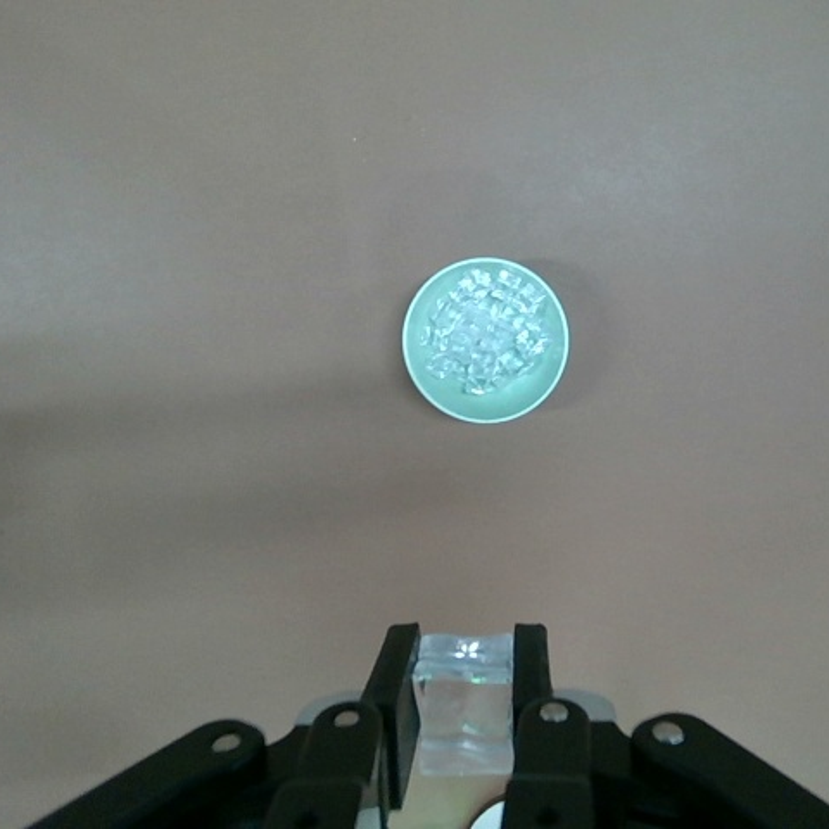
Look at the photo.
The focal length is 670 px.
Q1. need width of the mint-green bowl at pixel (503,405)
Tell me briefly.
A1. It's about 14 cm across.

Q2. Depth reading at the mint-green bowl at pixel (503,405)? Tell me briefly.
A2. That's 57 cm.

